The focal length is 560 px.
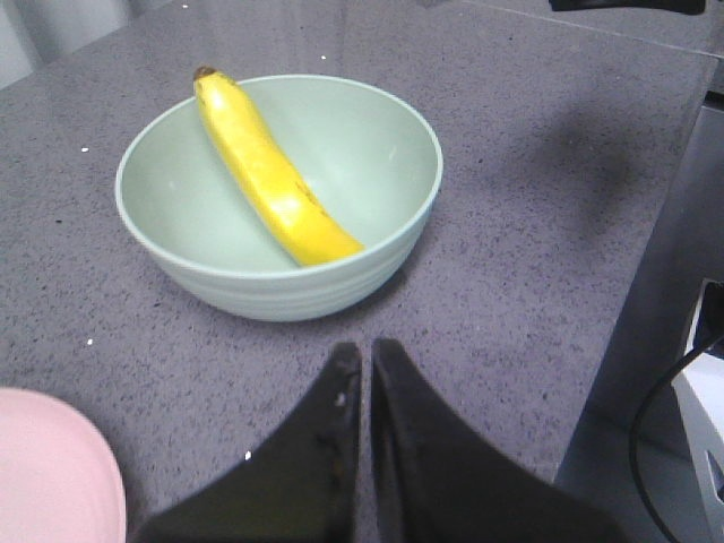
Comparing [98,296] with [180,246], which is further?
[98,296]

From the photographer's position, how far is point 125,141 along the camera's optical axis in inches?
19.46

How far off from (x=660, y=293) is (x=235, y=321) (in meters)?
0.688

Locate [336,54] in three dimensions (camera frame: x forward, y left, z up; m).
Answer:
(0.609, 0.029, 0.211)

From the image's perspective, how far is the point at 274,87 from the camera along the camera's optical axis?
40.8cm

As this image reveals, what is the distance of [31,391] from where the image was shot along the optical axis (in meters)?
0.299

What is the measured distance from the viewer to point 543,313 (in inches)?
14.66

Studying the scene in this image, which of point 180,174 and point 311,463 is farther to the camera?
point 180,174

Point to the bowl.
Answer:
(375, 147)

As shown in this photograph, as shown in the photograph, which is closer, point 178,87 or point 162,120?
point 162,120

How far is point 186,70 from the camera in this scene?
0.581 metres

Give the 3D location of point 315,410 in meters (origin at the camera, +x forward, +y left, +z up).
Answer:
(0.083, 0.007, -0.024)

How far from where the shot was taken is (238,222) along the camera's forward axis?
0.406m

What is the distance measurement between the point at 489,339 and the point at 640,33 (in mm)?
479

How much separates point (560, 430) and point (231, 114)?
0.915 feet

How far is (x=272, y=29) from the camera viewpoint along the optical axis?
2.117ft

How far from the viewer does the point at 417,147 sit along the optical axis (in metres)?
0.364

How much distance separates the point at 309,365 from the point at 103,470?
0.121 metres
